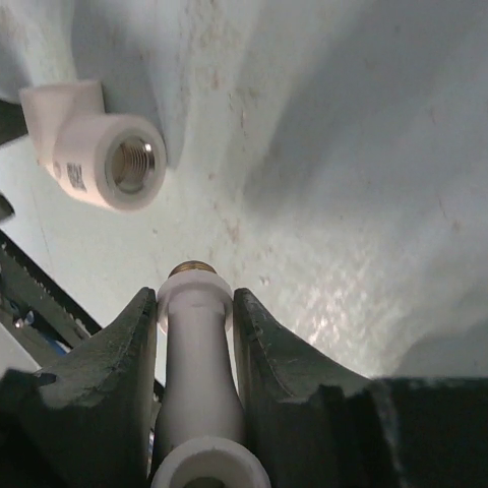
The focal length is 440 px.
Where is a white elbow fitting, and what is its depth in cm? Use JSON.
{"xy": [103, 155], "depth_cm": 16.0}
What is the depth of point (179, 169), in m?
0.18
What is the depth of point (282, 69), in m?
0.14
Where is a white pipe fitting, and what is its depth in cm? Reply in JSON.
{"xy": [201, 452], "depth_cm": 7.6}
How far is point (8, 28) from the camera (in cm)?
21.9
